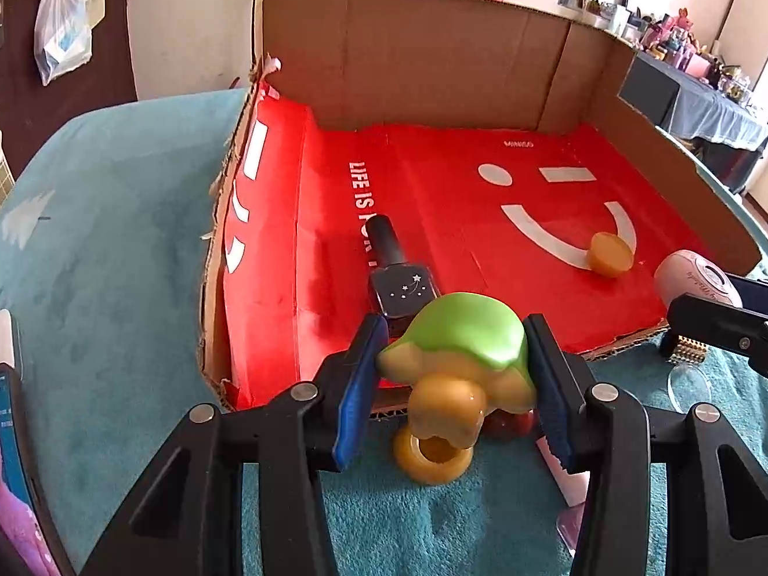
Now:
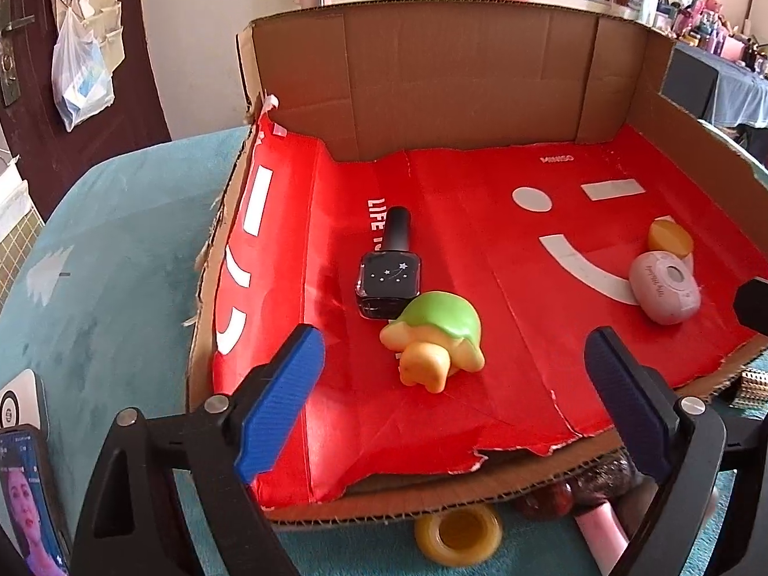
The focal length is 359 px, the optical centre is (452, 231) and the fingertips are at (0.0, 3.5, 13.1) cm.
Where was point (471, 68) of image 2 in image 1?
[451, 55]
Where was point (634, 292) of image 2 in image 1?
[582, 258]
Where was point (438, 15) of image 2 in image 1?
[429, 6]
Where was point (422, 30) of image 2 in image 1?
[413, 17]
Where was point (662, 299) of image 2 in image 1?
[606, 268]
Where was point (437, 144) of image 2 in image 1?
[413, 120]
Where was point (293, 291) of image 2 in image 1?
[286, 229]
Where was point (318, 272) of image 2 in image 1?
[307, 216]
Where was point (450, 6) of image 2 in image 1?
out of view
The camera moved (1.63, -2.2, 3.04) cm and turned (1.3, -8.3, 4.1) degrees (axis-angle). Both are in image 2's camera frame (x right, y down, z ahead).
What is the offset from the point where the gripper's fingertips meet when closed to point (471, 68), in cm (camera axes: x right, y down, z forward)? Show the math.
Same point in image 1: (451, 55)
Lens distortion: too large to triangulate
Depth by eye ≈ 26.6 cm
Right of the camera ≈ 1.5 cm
Down from the camera ≈ -13.1 cm
Offset = (right, down, depth) − fingertips = (1.5, -13.1, 26.6) − (0.0, 3.5, 13.1) = (1.5, -16.6, 13.5) cm
Between the fingers? no
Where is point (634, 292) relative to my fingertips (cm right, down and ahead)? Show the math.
Same point in image 1: (582, 258)
Lens distortion: too large to triangulate
Depth by eye ≈ 20.0 cm
Right of the camera ≈ 11.3 cm
Down from the camera ≈ 3.8 cm
Offset = (right, down, depth) − fingertips = (11.3, 3.8, 20.0) − (0.0, 3.5, 13.1) = (11.3, 0.3, 6.9) cm
Between the fingers? no
